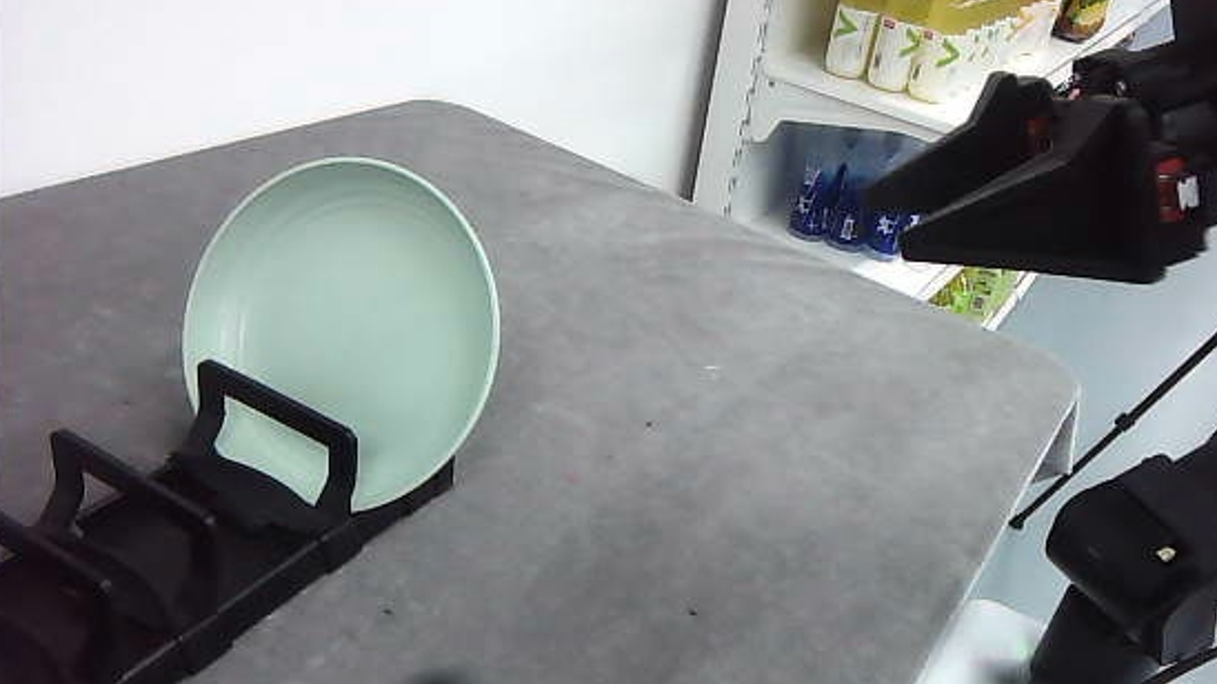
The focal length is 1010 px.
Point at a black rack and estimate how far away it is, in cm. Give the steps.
Position in the image: (116, 598)
Edges: (66, 432), (225, 648)
Span in pixels = √((225 − 66)² + (648 − 432)²) = 268 px
Physical span ≈ 12.8 cm
Depth = focal length × physical span / span in pixels = 1010 × 12.8 / 268 = 48.2 cm
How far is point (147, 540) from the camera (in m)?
0.511
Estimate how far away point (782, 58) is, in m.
1.696
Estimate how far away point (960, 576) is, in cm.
65.9
